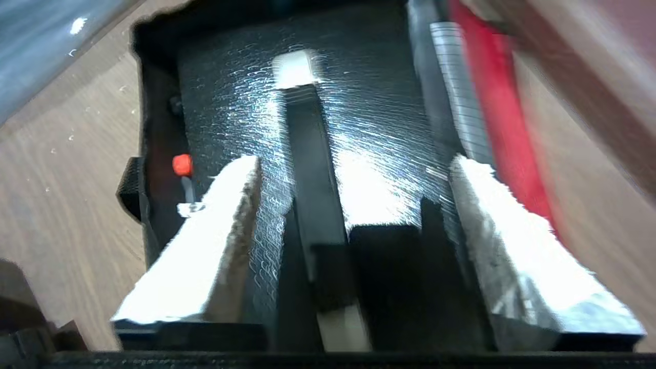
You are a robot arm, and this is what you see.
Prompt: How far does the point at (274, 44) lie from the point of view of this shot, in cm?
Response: That's 20.4 centimetres.

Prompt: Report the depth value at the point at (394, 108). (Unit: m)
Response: Around 0.187 metres.

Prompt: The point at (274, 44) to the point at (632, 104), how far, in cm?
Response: It's about 33.4 centimetres.

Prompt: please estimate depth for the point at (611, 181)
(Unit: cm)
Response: It's roughly 34.3 centimetres from the lens.

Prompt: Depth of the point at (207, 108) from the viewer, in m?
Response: The depth is 0.206 metres.

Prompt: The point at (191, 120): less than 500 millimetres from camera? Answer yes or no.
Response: Yes

